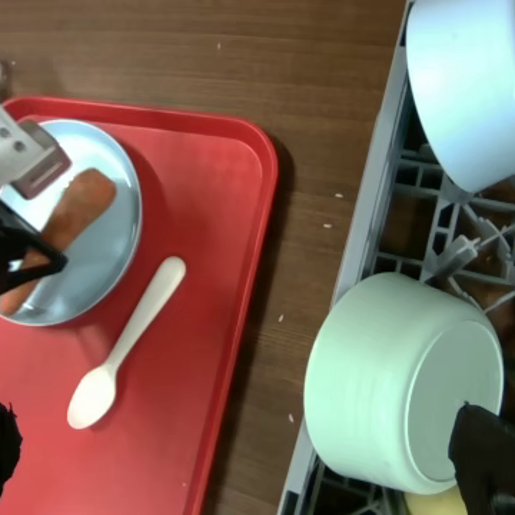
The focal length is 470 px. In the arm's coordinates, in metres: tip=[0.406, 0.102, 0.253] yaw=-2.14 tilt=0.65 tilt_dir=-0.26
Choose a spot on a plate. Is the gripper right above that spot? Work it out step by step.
Plate: pixel (69, 292)
Spot straight below the gripper: (312, 368)
Offset right in the image ≈ -0.200 m
Offset up in the image ≈ 0.058 m
Image right, in the arm's axes = (cos(yaw), sin(yaw)) = (cos(-2.14), sin(-2.14)) = (-0.539, -0.842)
Image up, in the arm's axes = (-sin(yaw), cos(yaw)) = (0.842, -0.539)
Move = offset right · image right + offset up · image up = -0.200 · (-0.539, -0.842) + 0.058 · (0.842, -0.539) = (0.157, 0.137) m
Goal = tip + move = (0.406, 0.102) + (0.157, 0.137) = (0.563, 0.239) m
Distance to move = √(0.157² + 0.137²) = 0.208 m
Lined up (within 0.02 m)? 0.208 ≥ 0.02, so no
